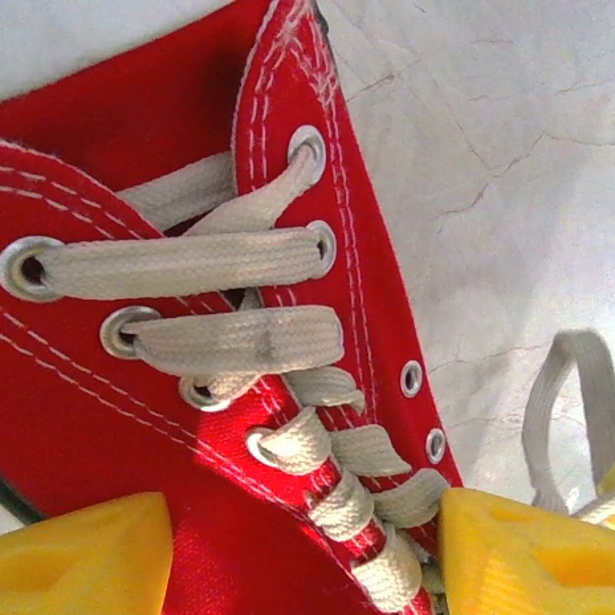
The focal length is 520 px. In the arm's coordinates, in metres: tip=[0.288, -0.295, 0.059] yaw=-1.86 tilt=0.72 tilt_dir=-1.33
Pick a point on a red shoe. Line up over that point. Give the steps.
Red shoe: pixel (284, 427)
Spot straight below the gripper: (300, 516)
Offset right in the image: about -0.009 m
Offset up in the image: about 0.020 m
Image right, in the arm's axes = (cos(yaw), sin(yaw)) = (cos(-1.86), sin(-1.86)) = (-0.285, -0.958)
Image up, in the arm's axes = (-sin(yaw), cos(yaw)) = (0.958, -0.285)
Move = offset right * image right + offset up * image up = -0.009 * (-0.285, -0.958) + 0.020 * (0.958, -0.285) = (0.022, 0.003) m
Target = tip + move = (0.288, -0.295) + (0.022, 0.003) = (0.310, -0.292) m
Distance to move = sqrt(0.022^2 + 0.003^2) = 0.022 m
Lined up to begin with (within 0.02 m)? 0.022 >= 0.02, so no
